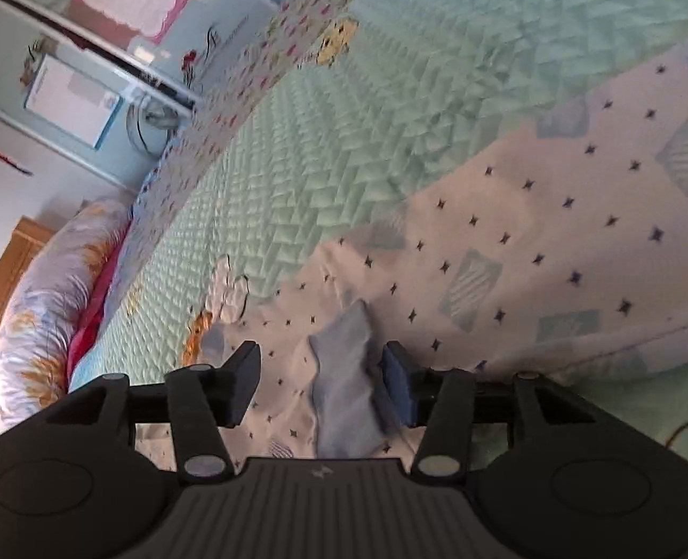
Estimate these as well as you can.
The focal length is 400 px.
I want to know how far the flowery pillow at (x=40, y=312) is from the camera. Measure in cm. Answer in a sentence.
=> The estimated depth of the flowery pillow at (x=40, y=312) from the camera is 96.8 cm.
Checking: how far is the wardrobe at (x=83, y=47) from my camera right now, in cm? Answer in a sentence.
=> Looking through the camera, the wardrobe at (x=83, y=47) is about 158.5 cm away.
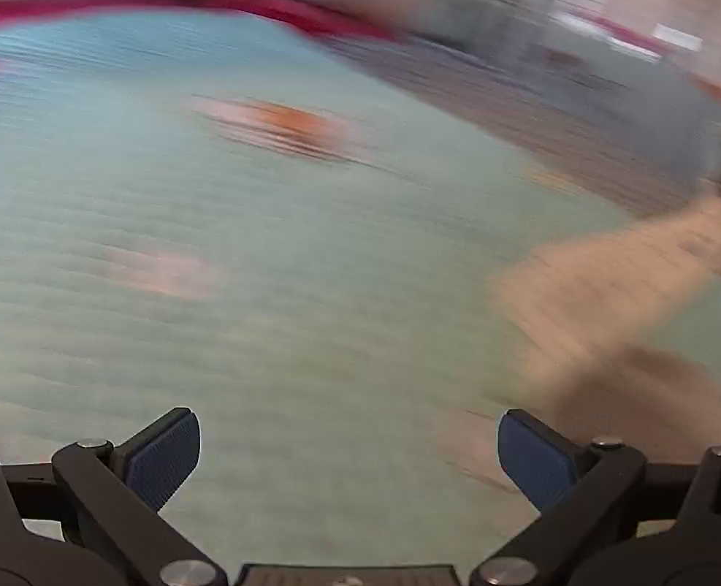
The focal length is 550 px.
I want to know how far the quilted turquoise bedspread at (x=78, y=241) is from the camera. Measure in cm. Answer in a sentence.
=> The estimated depth of the quilted turquoise bedspread at (x=78, y=241) from the camera is 27.4 cm.
Checking: how far is the point at (x=437, y=500) from my camera right now, in cm? Answer in a sentence.
=> Looking through the camera, the point at (x=437, y=500) is about 23.0 cm away.
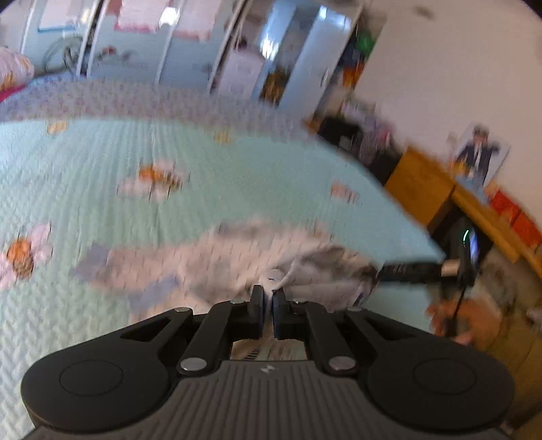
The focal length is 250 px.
I want to know how far the point at (x=456, y=177) is from the camera. Measure in cm. Answer in a sentence.
=> The estimated depth of the point at (x=456, y=177) from the camera is 112.3 cm.
Checking: how far is the pale green bee-print bedspread at (x=237, y=190) from my camera right now, in cm? Answer in a sentence.
=> Looking through the camera, the pale green bee-print bedspread at (x=237, y=190) is about 58.8 cm away.
